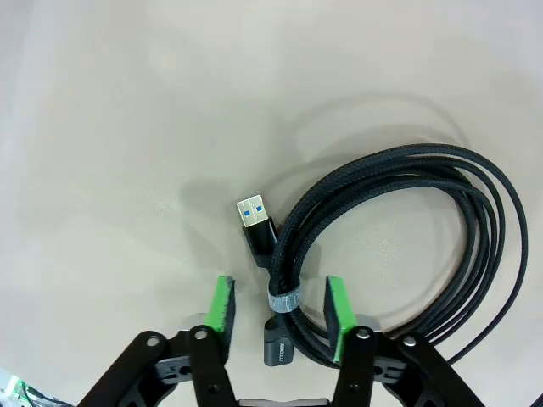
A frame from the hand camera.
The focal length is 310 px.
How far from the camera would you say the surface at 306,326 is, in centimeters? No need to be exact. 16 cm
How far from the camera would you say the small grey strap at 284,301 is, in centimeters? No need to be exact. 14 cm
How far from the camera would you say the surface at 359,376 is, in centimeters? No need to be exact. 8 cm
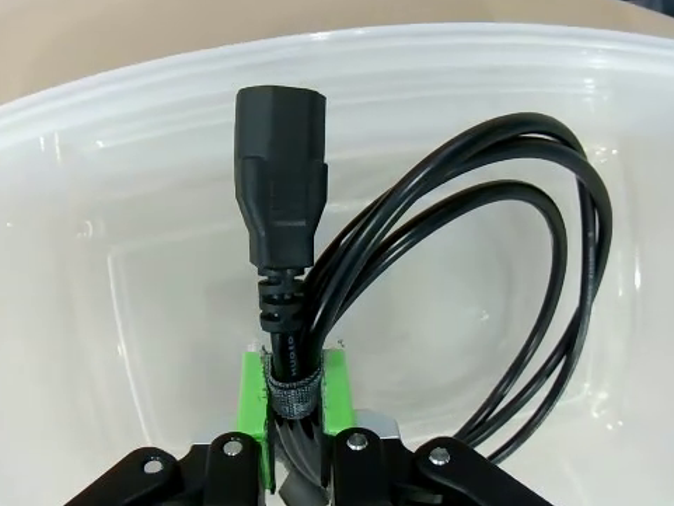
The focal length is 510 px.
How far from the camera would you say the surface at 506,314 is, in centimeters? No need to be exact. 25 cm
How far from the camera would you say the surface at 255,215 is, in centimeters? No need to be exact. 12 cm
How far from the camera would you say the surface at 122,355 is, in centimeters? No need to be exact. 24 cm
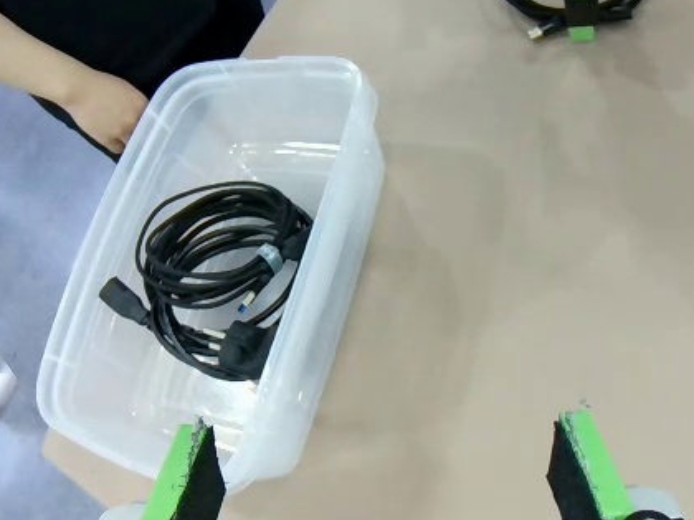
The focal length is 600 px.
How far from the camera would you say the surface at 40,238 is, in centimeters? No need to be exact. 209 cm
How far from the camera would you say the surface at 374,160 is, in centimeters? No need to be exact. 49 cm
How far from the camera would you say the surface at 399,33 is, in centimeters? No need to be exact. 60 cm
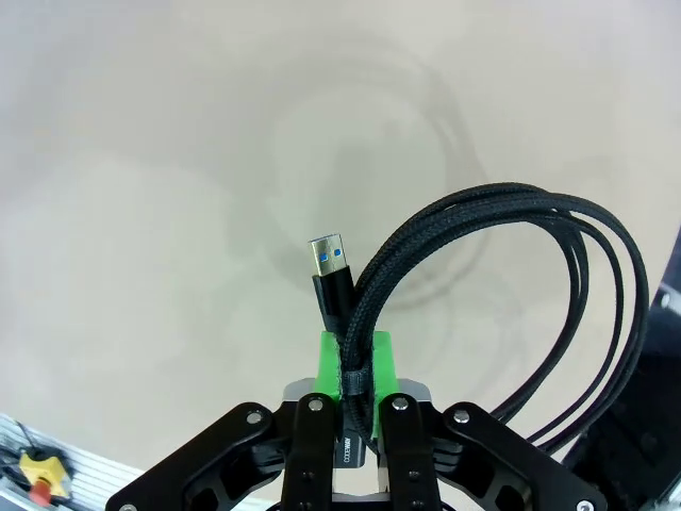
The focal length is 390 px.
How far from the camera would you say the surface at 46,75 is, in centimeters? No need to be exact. 19 cm
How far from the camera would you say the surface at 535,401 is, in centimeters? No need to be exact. 30 cm
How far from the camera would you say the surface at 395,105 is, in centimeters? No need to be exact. 22 cm
